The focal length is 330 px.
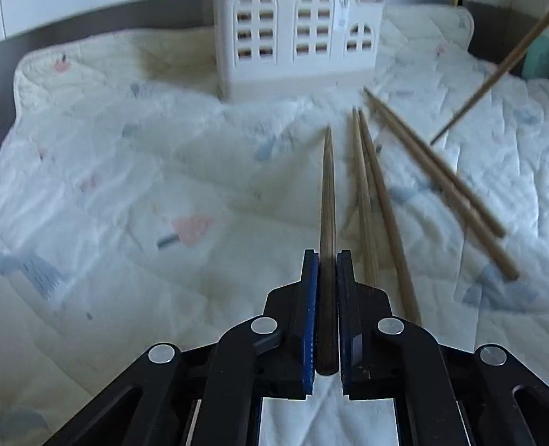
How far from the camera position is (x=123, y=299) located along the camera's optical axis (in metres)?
0.17

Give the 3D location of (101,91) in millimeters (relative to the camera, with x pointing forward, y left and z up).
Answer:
(380, 240, 164)

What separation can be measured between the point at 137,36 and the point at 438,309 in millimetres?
451

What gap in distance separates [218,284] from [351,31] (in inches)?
11.83

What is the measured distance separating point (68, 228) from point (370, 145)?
0.802 feet

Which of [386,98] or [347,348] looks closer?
[347,348]

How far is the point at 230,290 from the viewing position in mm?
172

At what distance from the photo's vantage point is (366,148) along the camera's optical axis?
0.26m

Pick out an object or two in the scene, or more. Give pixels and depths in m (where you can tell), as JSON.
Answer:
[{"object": "white utensil holder", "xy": [296, 34], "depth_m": 0.301}, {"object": "wooden chopstick", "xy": [326, 198]}]

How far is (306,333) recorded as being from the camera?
0.275 feet

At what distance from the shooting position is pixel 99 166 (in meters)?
0.26

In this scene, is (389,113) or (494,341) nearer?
(494,341)

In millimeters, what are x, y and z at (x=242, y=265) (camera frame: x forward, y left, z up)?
(184, 18, -24)

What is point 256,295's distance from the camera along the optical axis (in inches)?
6.68

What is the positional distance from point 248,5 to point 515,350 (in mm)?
344

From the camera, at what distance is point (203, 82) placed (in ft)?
1.25

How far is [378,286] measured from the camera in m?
0.17

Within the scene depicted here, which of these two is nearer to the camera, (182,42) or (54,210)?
(54,210)
